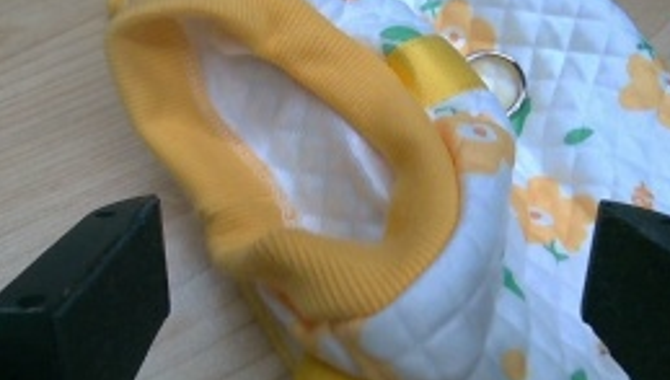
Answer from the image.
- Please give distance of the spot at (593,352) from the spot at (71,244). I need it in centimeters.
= 10.9
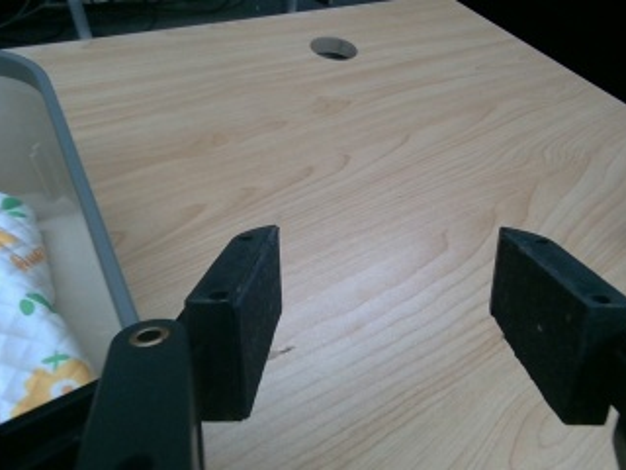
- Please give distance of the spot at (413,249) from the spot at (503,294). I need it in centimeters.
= 18.2
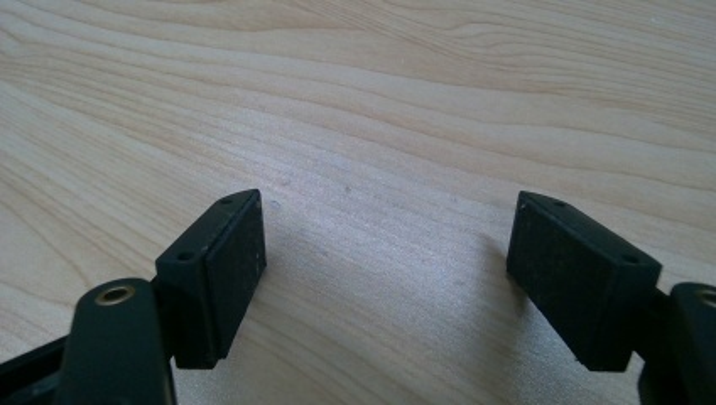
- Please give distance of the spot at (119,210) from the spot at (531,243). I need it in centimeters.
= 11.7
